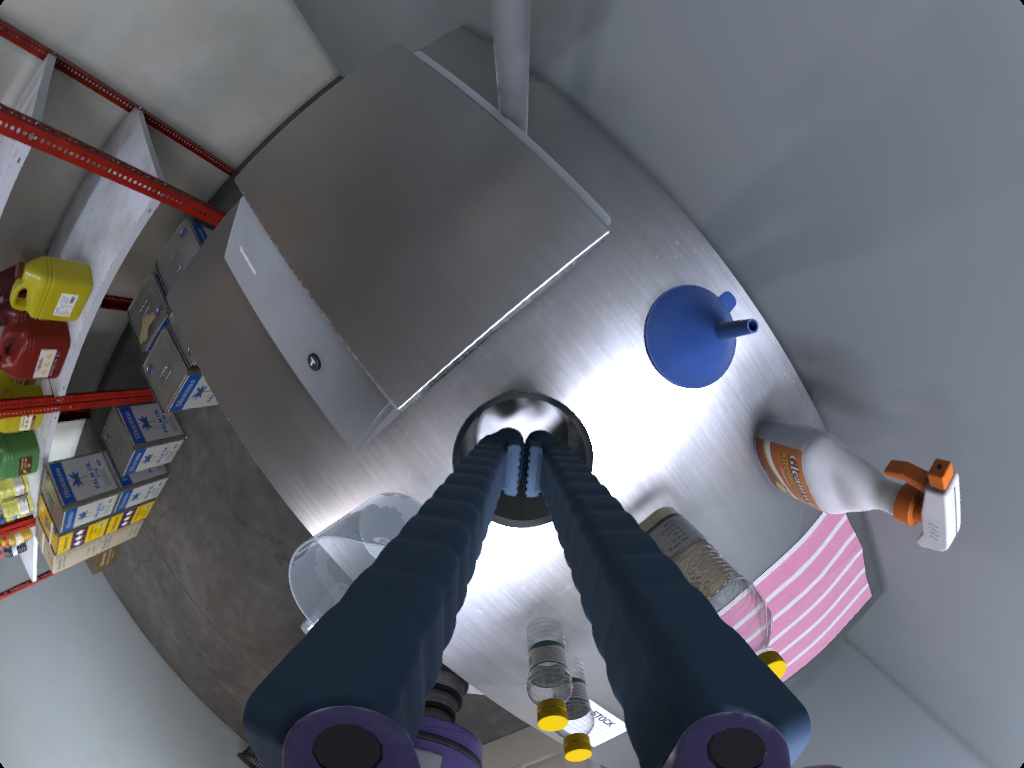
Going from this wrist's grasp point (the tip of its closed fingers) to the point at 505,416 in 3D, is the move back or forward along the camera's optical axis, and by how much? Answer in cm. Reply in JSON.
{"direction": "forward", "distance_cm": 10.2}

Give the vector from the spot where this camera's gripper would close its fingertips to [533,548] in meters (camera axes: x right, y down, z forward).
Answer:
(0.016, 0.126, 0.110)

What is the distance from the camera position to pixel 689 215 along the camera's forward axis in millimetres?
386

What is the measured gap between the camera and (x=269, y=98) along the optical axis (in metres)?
1.093

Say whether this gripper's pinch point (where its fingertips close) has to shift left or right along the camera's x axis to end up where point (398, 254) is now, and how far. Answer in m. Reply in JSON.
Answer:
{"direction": "left", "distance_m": 0.101}

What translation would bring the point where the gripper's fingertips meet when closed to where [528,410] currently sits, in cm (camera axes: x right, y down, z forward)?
(0.9, -3.2, 10.1)

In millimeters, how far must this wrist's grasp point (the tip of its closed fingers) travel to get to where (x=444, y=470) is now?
139

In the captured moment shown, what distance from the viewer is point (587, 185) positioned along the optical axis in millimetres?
388

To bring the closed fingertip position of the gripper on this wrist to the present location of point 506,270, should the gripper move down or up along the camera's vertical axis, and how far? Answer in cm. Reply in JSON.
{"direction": "up", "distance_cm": 14.8}

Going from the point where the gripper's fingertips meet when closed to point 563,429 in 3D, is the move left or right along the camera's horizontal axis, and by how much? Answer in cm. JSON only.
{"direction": "right", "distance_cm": 4.5}

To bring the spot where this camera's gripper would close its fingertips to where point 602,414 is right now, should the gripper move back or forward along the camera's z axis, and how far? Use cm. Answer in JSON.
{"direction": "forward", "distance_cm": 10.1}

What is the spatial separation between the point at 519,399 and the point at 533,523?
147 mm

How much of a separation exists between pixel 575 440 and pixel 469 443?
9.6cm

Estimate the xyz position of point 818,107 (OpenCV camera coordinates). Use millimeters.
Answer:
(204, -184, 149)

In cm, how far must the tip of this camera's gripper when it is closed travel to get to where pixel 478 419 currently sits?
10.5

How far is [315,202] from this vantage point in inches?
11.43

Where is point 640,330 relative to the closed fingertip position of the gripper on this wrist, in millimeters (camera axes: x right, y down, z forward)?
(129, -117, 97)

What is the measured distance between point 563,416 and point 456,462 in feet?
0.491

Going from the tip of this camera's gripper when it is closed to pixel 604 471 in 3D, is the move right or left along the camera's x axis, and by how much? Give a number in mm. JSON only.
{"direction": "right", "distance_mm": 92}

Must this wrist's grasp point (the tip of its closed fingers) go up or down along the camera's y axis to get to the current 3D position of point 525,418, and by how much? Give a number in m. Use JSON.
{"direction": "up", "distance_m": 0.024}
